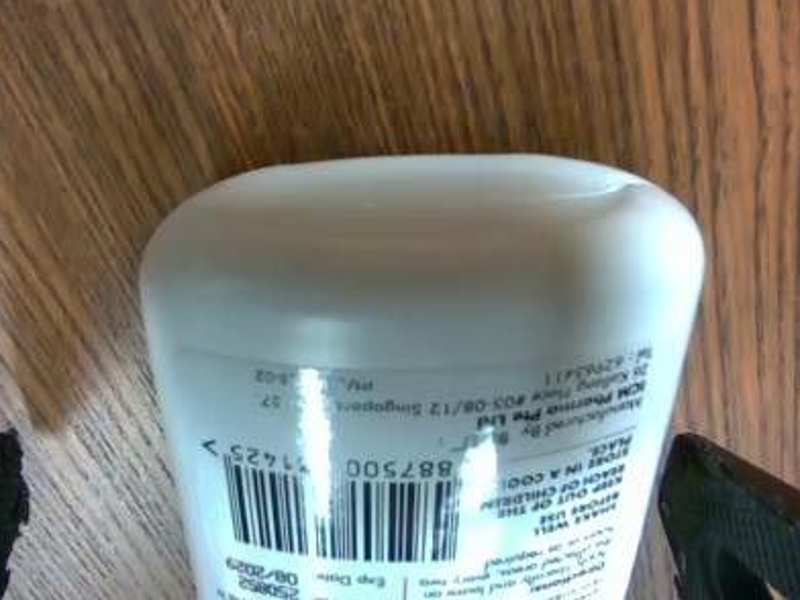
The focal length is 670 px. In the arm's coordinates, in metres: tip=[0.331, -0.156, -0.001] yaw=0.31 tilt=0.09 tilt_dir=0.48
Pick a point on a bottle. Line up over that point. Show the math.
Bottle: pixel (419, 311)
Where the gripper would land: (340, 468)
Error right in the image ≈ 0.008 m
Error up in the image ≈ 0.030 m
Image right, in the arm's axes = (cos(yaw), sin(yaw)) = (cos(0.31), sin(0.31)) = (0.952, 0.305)
Image up, in the arm's axes = (-sin(yaw), cos(yaw)) = (-0.305, 0.952)
Move = error right × image right + error up × image up = 0.008 × (0.952, 0.305) + 0.030 × (-0.305, 0.952) = (-0.002, 0.031) m
New position = tip + move = (0.331, -0.156) + (-0.002, 0.031) = (0.329, -0.125) m
Length of the move = √((-0.002)² + 0.031²) = 0.031 m
Lined up to begin with (within 0.02 m)? 0.031 ≥ 0.02, so no
